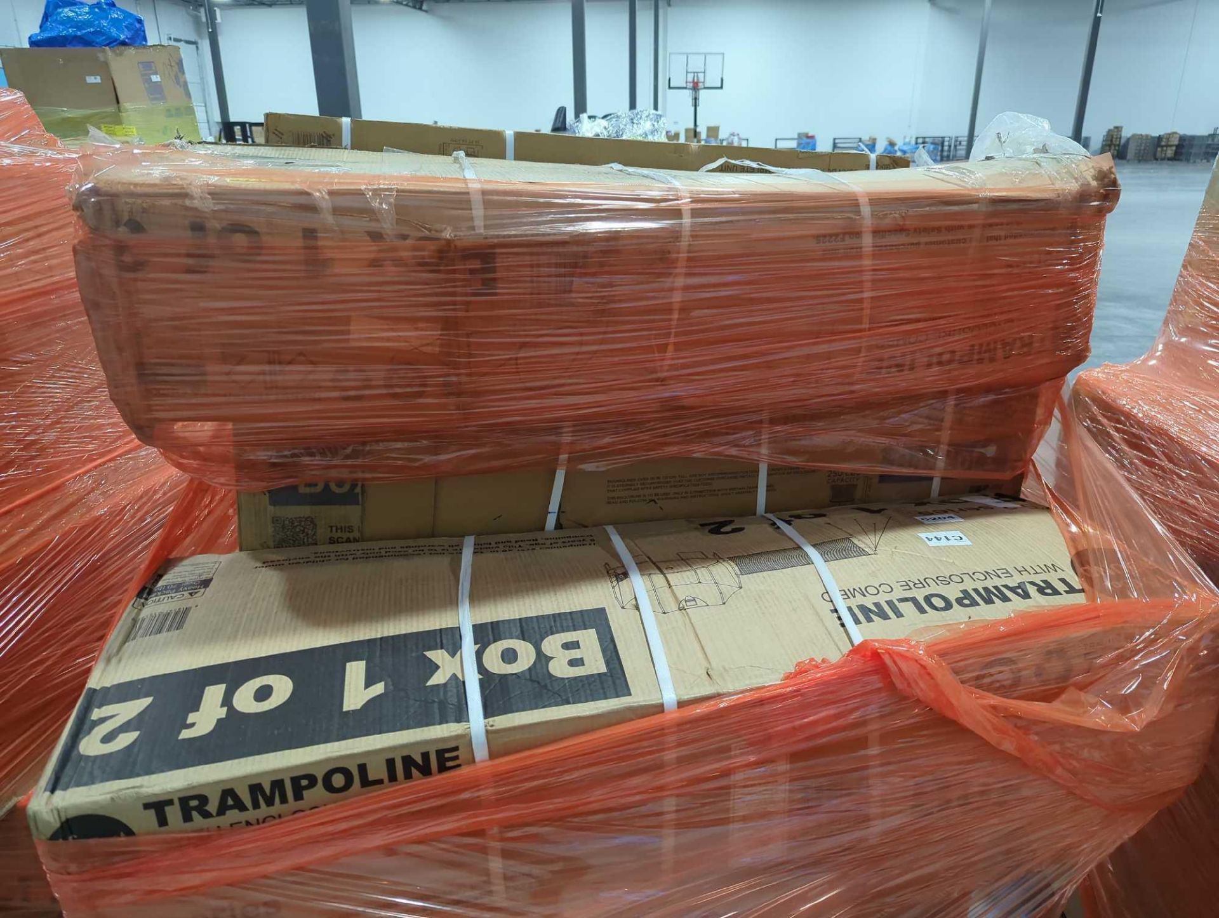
(1) Quick one: depth of the white plastic strapping band @ 470,658 in centimeters? Roughly is fine.
Solution: Approximately 102 cm.
(2) In the actual world, the white plastic strapping band @ 470,658 is how far from the cardboard box @ 541,644 in centimeters? Roughly is fine.
Solution: Approximately 9 cm.
(3) Depth reading at the spot at pixel 363,663 in centimeters? Roughly is fine.
Solution: Approximately 102 cm.
(4) The cardboard box @ 541,644: more than 140 cm from the lens or not?
Solution: No.
(5) In this image, which is closer: the spot at pixel 1005,277 or the spot at pixel 671,750?
Solution: The spot at pixel 671,750.
(6) The spot at pixel 363,663 from the spot at pixel 671,750, distance in centimeters? Roughly is fine.
Solution: Approximately 38 cm.
